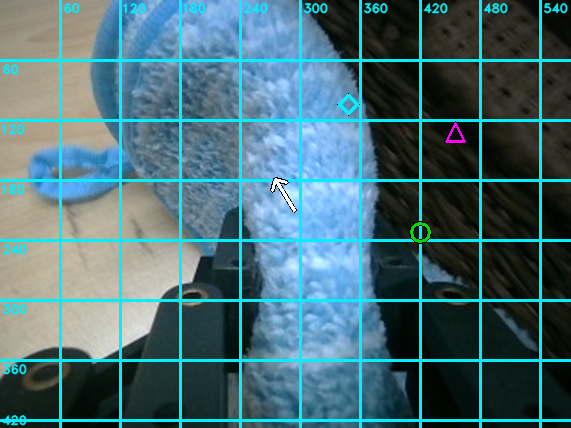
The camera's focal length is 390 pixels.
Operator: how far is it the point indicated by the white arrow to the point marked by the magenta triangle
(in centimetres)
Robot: 4.6cm.
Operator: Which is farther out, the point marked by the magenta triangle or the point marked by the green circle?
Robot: The point marked by the green circle.
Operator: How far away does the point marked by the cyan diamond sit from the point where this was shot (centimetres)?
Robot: 8.2cm.
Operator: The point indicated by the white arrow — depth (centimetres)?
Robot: 7.7cm.
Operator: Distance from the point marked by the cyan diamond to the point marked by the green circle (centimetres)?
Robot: 5.8cm.
